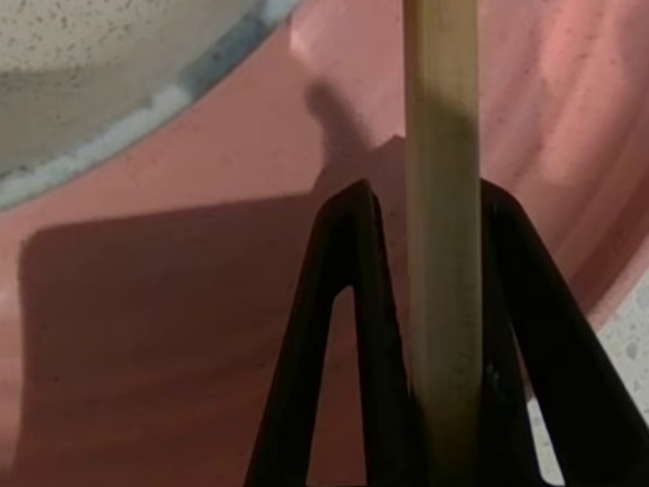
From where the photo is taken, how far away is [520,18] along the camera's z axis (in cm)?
13.9

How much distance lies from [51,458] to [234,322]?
0.032 m

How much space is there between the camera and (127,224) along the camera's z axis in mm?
130

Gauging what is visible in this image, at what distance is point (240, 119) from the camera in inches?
5.18

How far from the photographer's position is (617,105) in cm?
13.9

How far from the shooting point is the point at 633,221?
134mm

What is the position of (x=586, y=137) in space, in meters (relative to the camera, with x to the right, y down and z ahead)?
(0.041, -0.017, 0.140)

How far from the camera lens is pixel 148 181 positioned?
130 mm

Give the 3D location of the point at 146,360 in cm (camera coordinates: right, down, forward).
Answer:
(-2.6, 1.7, 13.2)

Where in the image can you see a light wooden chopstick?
(440, 24)

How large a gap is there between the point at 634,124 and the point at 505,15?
26 millimetres

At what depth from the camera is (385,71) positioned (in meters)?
0.134

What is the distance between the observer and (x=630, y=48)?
137 mm

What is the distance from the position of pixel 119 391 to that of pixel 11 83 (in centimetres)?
4.6
